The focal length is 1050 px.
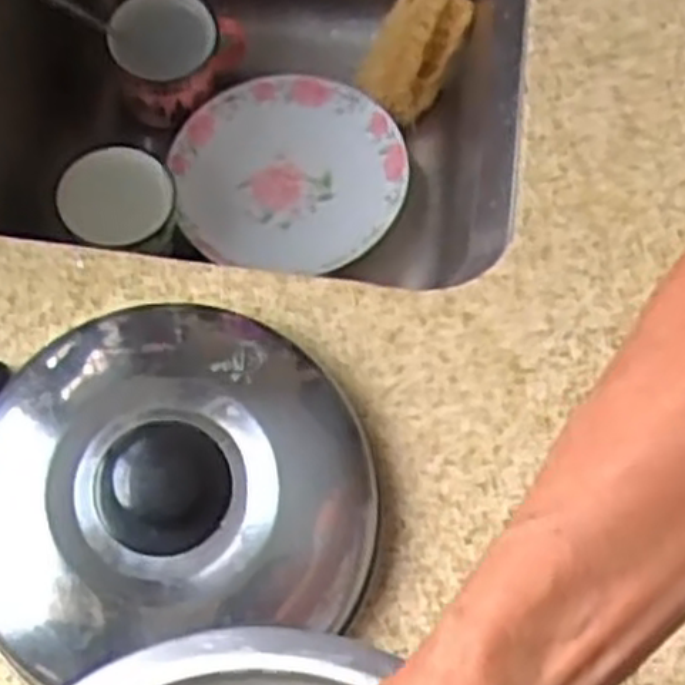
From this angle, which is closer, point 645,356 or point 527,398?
point 645,356

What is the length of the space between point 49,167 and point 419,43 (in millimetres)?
316

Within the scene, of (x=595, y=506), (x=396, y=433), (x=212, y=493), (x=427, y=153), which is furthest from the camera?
(x=427, y=153)

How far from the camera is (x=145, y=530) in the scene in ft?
1.696

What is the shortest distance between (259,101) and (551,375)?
1.351 feet

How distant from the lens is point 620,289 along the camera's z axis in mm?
609

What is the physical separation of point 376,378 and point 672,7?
0.312 meters

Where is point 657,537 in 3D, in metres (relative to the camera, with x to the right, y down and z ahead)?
(0.094, 0.059, 0.340)

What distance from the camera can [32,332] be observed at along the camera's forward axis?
58.9cm

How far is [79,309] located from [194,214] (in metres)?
0.265

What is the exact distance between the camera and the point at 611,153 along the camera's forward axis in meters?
0.646

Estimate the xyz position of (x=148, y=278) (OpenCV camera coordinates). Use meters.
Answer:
(-0.113, -0.037, 0.605)

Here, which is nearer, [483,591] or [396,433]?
[483,591]

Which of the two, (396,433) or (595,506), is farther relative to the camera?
(396,433)

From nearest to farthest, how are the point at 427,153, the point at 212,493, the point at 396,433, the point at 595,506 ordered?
the point at 595,506 → the point at 212,493 → the point at 396,433 → the point at 427,153

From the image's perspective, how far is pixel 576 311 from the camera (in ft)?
1.982

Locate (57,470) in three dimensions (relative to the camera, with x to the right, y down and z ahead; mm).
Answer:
(-147, 66, 531)

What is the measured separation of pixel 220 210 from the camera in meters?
0.858

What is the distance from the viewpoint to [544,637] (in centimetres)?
33.9

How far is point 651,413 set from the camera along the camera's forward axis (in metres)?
0.342

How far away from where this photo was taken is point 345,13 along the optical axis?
0.912 metres

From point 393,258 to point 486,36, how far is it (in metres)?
0.189

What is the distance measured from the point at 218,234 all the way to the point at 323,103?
14.7 centimetres
